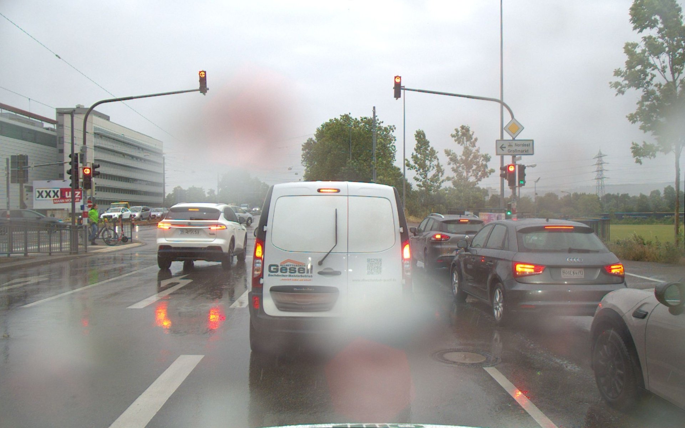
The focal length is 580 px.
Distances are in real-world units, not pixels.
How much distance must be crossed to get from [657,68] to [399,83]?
9.31 meters

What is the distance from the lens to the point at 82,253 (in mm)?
19434

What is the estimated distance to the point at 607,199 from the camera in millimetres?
22225

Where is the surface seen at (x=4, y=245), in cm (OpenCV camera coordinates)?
(-881, 85, 1478)

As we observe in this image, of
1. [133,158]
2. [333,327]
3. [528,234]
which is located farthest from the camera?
[133,158]

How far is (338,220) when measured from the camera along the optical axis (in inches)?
227

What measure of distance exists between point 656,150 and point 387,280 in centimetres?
1444

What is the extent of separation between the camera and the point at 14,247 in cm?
1525

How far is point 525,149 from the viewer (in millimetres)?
23182

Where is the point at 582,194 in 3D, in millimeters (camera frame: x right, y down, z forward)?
(9156, -614, 22520)

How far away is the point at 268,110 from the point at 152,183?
9.32 metres

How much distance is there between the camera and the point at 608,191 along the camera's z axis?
874 inches

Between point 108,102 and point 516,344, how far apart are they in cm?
2016

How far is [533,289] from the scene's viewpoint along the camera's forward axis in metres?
7.07

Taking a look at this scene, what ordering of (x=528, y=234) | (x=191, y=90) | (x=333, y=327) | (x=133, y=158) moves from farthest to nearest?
(x=191, y=90) → (x=133, y=158) → (x=528, y=234) → (x=333, y=327)

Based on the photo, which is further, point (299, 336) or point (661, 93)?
point (661, 93)

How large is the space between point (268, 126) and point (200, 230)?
8.91 metres

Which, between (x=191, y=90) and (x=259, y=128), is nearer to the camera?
(x=259, y=128)

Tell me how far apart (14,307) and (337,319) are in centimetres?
1294

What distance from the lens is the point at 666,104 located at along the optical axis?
1687cm

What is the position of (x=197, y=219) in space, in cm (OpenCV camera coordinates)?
(-371, 20, 1415)

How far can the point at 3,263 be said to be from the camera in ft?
47.6

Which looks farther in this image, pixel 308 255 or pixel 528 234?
pixel 528 234
